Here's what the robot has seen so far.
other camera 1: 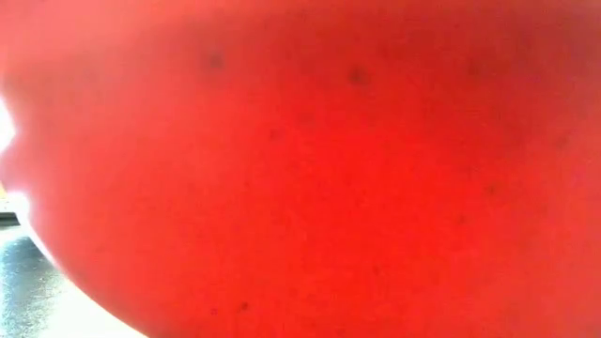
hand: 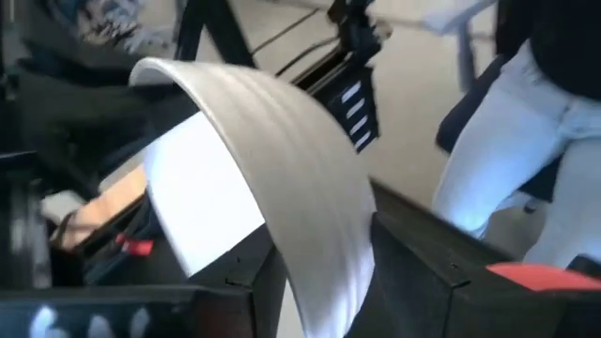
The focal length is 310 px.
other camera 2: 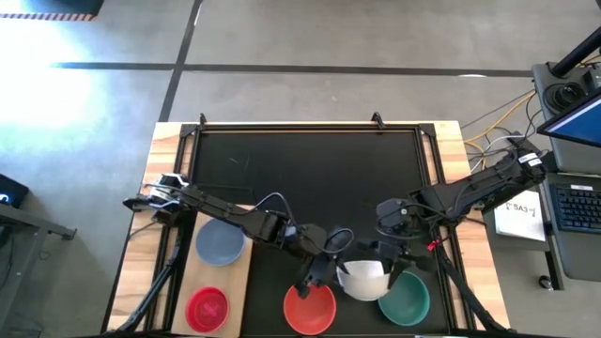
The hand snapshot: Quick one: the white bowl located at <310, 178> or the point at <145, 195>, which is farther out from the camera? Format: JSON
{"result": "point at <145, 195>"}
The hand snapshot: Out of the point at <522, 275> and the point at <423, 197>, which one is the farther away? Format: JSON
{"result": "point at <423, 197>"}
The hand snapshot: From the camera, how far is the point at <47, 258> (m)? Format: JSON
{"result_m": 0.121}
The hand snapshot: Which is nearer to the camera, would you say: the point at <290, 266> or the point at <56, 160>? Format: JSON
{"result": "point at <290, 266>"}
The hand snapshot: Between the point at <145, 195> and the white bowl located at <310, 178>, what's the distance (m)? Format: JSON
{"result_m": 0.419}
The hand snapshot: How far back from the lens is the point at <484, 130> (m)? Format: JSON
{"result_m": 0.635}
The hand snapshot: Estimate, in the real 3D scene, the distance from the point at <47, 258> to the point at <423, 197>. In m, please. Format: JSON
{"result_m": 1.176}
